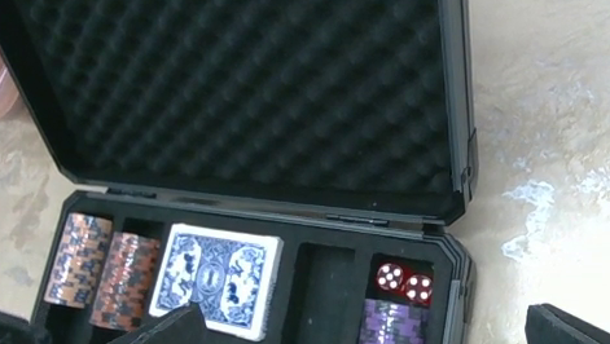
Which is at less depth: the point at (x=320, y=127) or the point at (x=391, y=4)?
Answer:
the point at (x=391, y=4)
Out of the point at (x=573, y=181) and the point at (x=82, y=100), which one is the farther away?
Answer:
the point at (x=82, y=100)
Please report the distance between the lens and the point at (x=418, y=52). Roughly is fine.
Answer:
roughly 0.30 m
